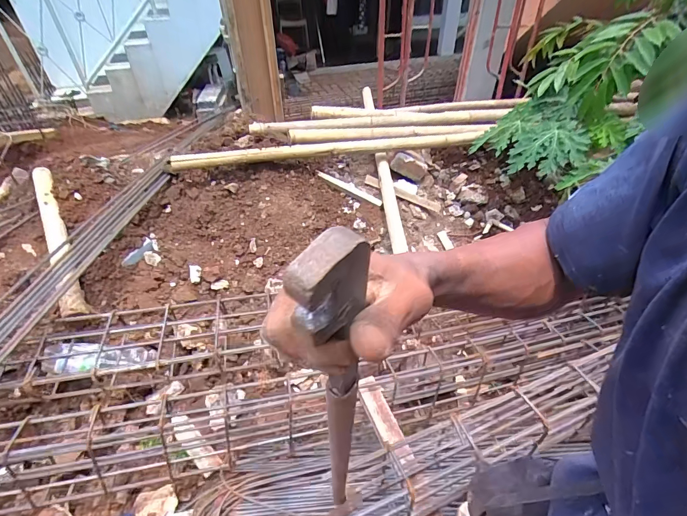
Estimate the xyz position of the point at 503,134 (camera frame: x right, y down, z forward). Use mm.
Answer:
(644, -495, 1512)

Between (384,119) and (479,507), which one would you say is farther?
(384,119)

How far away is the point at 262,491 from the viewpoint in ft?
3.574

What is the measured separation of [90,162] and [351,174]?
1.094m

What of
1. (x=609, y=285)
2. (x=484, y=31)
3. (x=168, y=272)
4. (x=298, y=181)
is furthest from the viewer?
(x=484, y=31)

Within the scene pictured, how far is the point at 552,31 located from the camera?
1.711 metres

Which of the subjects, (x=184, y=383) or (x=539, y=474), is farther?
(x=184, y=383)

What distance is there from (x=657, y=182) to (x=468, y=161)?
5.835 feet

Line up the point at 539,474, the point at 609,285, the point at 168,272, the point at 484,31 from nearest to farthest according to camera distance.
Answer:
the point at 609,285 < the point at 539,474 < the point at 168,272 < the point at 484,31

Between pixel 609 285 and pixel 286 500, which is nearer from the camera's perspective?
pixel 609 285

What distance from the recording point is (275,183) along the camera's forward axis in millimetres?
1626

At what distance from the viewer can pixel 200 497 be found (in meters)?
1.089

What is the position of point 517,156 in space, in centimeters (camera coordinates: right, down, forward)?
(63.7, -36.9, 137.4)

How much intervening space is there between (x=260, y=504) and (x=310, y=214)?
1041 mm

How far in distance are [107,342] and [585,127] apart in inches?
70.23

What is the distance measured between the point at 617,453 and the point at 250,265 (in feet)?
4.317

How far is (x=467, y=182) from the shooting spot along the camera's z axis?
1.846 metres

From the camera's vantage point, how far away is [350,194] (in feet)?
5.430

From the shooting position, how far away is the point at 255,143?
1.589m

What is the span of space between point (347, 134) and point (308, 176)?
275 millimetres

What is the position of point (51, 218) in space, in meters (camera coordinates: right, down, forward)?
(-1.050, -0.141, 1.353)

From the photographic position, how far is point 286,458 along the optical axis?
1.163 metres

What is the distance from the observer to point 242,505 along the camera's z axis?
1064 millimetres
